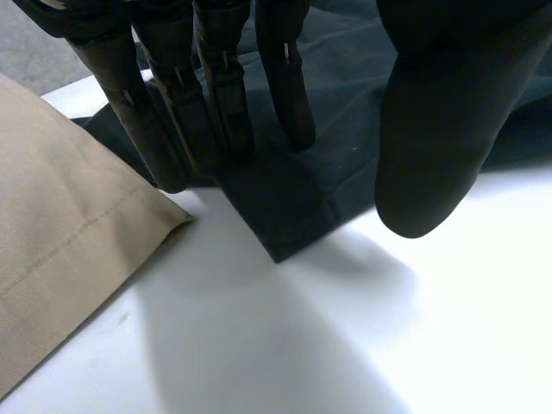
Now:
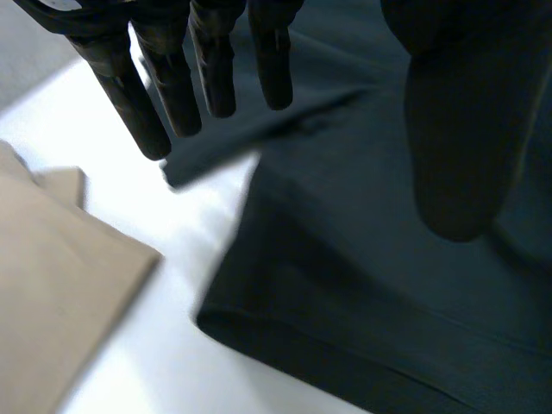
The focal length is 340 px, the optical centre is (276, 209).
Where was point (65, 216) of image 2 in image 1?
[70, 157]
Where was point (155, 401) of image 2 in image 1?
out of view
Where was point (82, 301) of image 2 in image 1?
[55, 277]
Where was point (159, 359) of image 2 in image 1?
[147, 398]
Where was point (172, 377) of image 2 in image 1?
out of view
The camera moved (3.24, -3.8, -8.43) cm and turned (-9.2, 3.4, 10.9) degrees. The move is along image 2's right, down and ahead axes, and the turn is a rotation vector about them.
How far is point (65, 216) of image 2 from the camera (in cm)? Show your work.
In image 1: (70, 157)
Lens distortion: small
Corrected for the turn = (70, 157) rotated by (9.2, -3.4, -10.9) degrees = (23, 142)
Disparity in y = 142 - 216 = -74 px
Pixels from centre = 142 - 209 = -67 px
Depth = (focal length * move down - pixels from centre * move ahead) / disparity = (340 * (-3.8) - (-67) * (-8.43)) / (-74) = (-1292 - 564.81) / (-74) = -1856.81 / (-74) = 25.1 cm
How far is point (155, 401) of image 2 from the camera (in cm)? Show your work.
In image 1: out of view, so can't triangulate
Depth by eye ~ 20.2 cm
